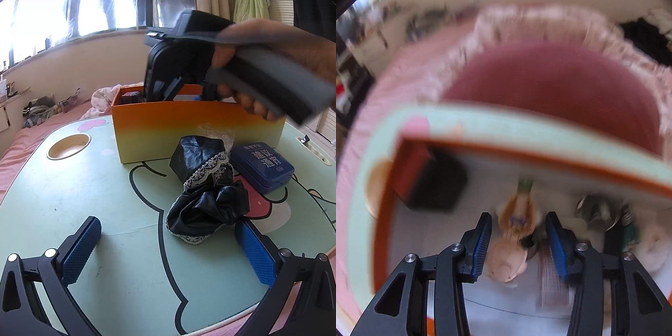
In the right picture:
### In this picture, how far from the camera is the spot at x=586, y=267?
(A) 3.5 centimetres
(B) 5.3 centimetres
B

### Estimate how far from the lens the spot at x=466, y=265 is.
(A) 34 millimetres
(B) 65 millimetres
B

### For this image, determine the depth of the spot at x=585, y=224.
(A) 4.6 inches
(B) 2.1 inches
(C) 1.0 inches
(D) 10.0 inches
A

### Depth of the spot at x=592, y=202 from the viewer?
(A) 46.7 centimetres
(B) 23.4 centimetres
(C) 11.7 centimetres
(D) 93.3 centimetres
C

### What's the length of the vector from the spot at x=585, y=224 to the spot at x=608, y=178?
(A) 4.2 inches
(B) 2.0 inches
B

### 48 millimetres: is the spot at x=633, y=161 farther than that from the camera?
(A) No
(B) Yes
B

